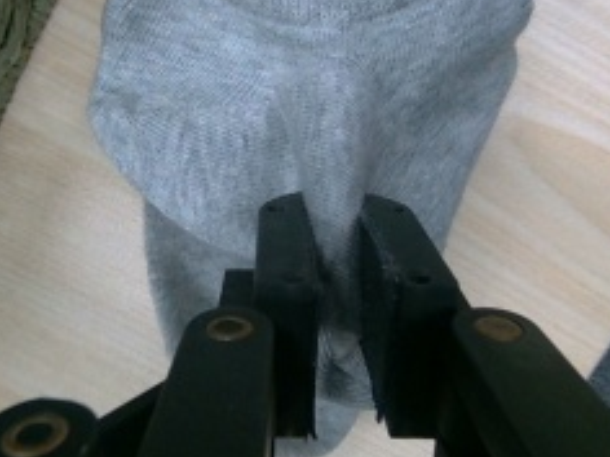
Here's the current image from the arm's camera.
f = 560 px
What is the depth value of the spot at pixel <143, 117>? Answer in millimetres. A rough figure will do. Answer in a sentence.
It's about 110 millimetres away.
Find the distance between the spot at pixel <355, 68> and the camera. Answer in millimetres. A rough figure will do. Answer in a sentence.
That's 97 millimetres.
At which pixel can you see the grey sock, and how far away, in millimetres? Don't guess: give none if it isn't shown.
<316, 91>, 96 millimetres
